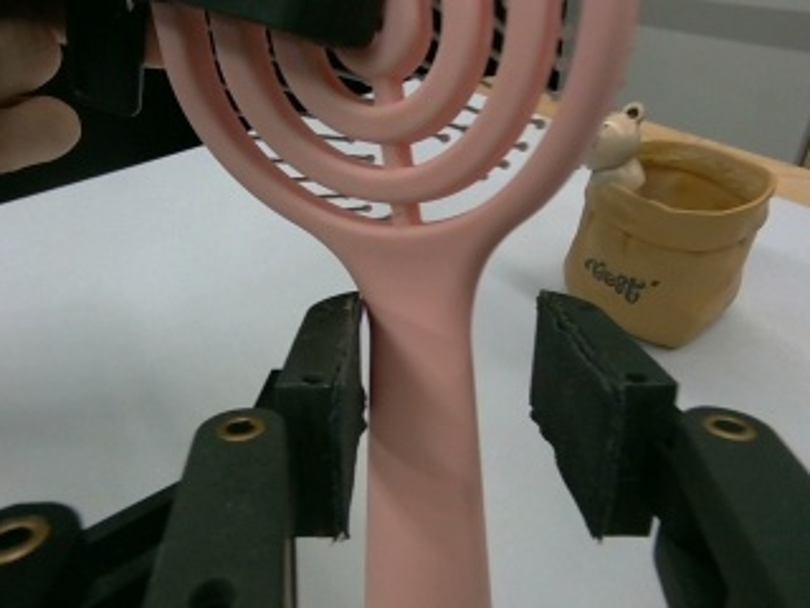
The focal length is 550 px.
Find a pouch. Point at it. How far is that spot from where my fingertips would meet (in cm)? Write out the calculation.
Where the fingertips would meet: pixel (444, 335), depth ~ 11.2 cm
Pouch: pixel (669, 249), depth ~ 23.7 cm
Forward = object depth - fingertip depth = 23.7 - 11.2 = 12.5 cm
Right of the fingertips ~ 10.7 cm
Down from the fingertips ~ -3.0 cm
Distance = sqrt(forward**2 + right**2 + down**2) = sqrt(12.5**2 + 10.7**2 + (-3.0)**2) = 16.7 cm
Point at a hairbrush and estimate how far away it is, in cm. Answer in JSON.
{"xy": [423, 419], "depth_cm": 8.2}
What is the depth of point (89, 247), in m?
0.41
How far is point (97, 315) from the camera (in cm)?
33.8
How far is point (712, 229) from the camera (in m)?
0.23
